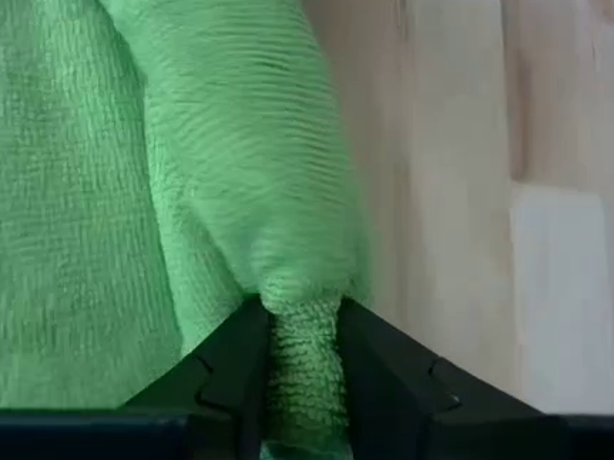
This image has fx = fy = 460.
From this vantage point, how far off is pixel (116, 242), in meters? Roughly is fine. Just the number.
0.10

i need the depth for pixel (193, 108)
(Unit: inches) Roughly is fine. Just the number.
4

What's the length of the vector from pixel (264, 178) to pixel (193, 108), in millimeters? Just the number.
23

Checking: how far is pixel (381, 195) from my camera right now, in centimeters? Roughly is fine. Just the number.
13

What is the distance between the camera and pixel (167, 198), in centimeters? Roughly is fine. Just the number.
10

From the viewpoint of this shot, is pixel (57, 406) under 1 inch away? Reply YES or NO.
NO

